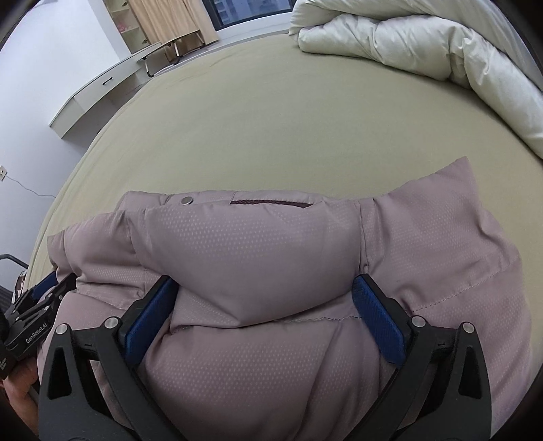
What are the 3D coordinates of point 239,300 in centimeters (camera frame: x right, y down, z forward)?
(-1.4, 4.3, 10.5)

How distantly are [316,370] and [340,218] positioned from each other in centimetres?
8.3

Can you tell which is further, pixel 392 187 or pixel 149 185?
pixel 149 185

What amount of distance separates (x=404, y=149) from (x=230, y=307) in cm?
22.3

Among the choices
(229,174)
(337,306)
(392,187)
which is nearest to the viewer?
(337,306)

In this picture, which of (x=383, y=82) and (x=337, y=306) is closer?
(x=337, y=306)

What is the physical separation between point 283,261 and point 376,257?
0.060 meters

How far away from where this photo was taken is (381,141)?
0.642 feet

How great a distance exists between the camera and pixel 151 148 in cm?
33.7

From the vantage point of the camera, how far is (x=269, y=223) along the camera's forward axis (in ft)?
0.363

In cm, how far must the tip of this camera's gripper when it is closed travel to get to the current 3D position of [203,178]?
15.0

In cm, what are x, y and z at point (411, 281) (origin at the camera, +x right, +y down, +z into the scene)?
(8.4, 3.5, 9.6)

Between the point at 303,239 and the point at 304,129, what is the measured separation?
0.575 feet

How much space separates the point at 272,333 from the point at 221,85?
516 millimetres

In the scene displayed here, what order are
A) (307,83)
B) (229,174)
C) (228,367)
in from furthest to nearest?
(307,83) > (229,174) > (228,367)

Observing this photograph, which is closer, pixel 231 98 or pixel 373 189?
pixel 373 189

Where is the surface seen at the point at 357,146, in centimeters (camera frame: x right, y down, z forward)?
(9.7, -7.7, 19.9)

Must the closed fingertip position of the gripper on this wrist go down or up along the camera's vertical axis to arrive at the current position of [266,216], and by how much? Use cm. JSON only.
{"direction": "up", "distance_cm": 3.8}

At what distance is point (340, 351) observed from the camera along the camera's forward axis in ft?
0.280

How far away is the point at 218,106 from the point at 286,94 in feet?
0.439

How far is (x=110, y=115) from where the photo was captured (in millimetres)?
1549

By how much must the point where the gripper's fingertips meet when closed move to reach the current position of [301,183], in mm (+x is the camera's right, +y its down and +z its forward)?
(31, -70, 60)

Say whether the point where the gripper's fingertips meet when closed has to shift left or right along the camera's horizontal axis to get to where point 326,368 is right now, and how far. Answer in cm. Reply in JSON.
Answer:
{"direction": "right", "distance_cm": 2.8}

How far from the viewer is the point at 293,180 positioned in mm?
194

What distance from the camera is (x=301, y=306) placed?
108mm

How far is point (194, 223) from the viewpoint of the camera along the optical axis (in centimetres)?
11.0

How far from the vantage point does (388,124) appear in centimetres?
20.8
